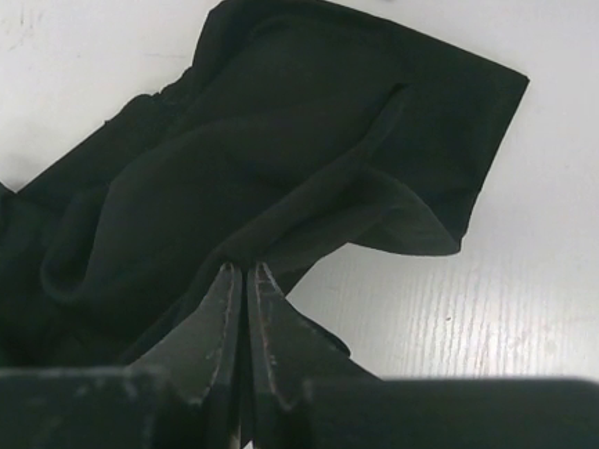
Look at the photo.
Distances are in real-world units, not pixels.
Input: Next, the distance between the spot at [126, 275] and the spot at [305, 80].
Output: 0.202 m
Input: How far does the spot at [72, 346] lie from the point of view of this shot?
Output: 0.399 m
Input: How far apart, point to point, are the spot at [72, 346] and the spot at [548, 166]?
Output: 0.376 m
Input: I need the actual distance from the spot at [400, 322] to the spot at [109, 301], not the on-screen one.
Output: 0.212 m
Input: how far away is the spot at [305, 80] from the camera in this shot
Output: 0.424 m
